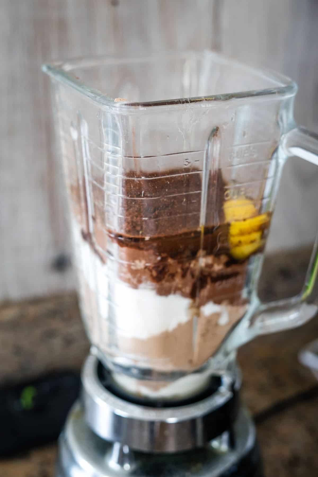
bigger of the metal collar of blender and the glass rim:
glass rim
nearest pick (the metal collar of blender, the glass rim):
glass rim
